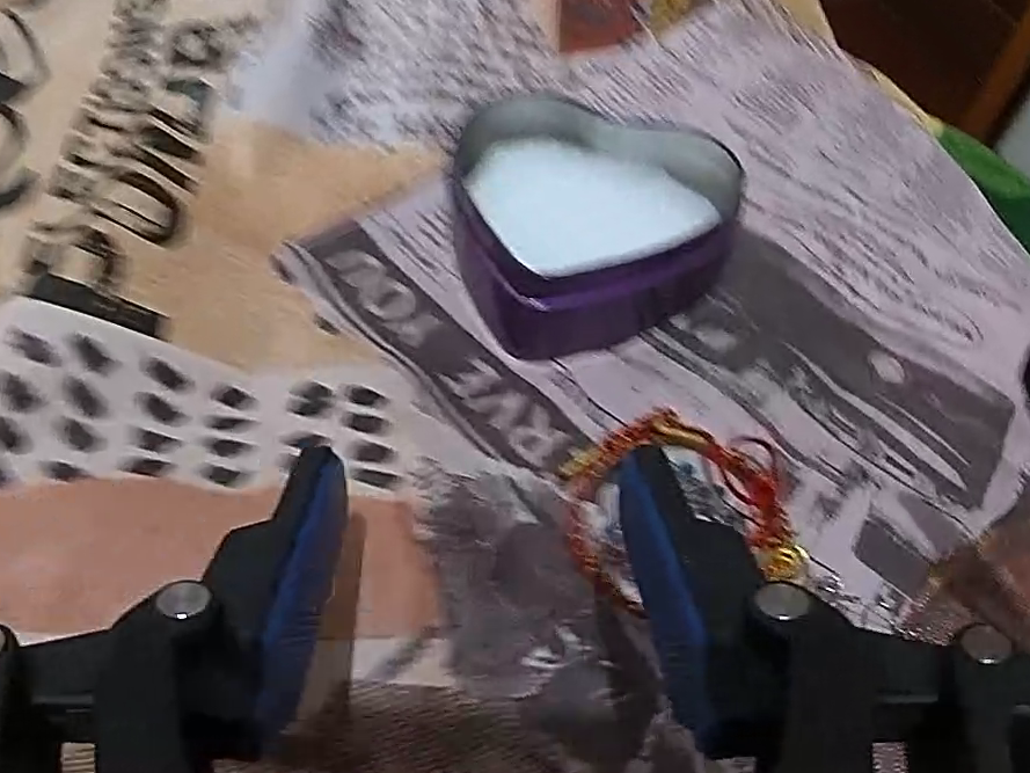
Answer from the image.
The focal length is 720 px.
**Teleop here, how wide is the purple heart-shaped tin so I can set the jaws? Tell me briefly.**
Around 88 mm across.

**How far would I have to move to get from the purple heart-shaped tin at 538,315 to the blanket at 100,232 in a straight line? Tell me briefly.**
Roughly 127 mm in a straight line.

